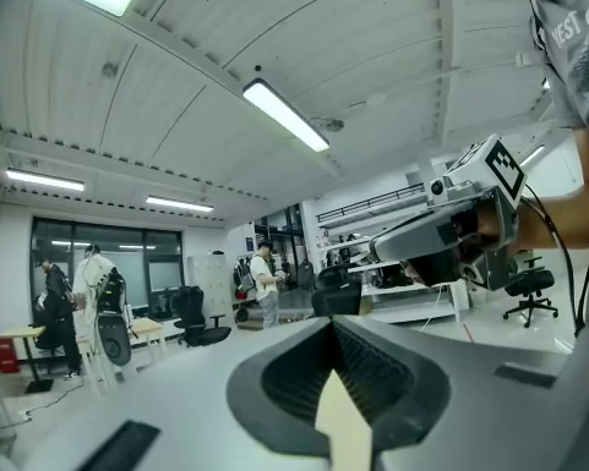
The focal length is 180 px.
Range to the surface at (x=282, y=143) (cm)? I'd say 260.7 cm.
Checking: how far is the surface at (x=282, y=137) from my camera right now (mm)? 2466 mm or so.
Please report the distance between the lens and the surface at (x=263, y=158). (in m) About 2.940 m.
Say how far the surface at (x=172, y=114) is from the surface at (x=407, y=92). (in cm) About 277.9 cm.
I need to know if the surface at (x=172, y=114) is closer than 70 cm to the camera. no
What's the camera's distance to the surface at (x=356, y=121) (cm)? The camera is 220.5 cm from the surface at (x=356, y=121).
